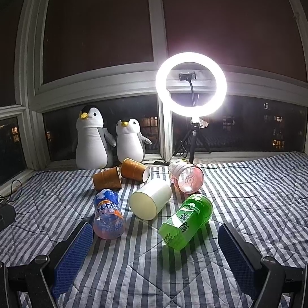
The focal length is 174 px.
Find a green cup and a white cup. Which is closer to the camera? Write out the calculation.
Green cup: pixel (186, 220), depth ≈ 30.6 cm
White cup: pixel (150, 201), depth ≈ 38.2 cm
Comparison: 30.6 < 38.2
Answer: green cup
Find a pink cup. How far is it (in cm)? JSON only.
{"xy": [186, 175], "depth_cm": 48.2}
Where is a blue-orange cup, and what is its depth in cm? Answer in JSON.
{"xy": [107, 214], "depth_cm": 33.1}
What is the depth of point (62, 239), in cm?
33.9
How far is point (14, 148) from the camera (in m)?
0.710
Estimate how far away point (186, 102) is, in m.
0.723
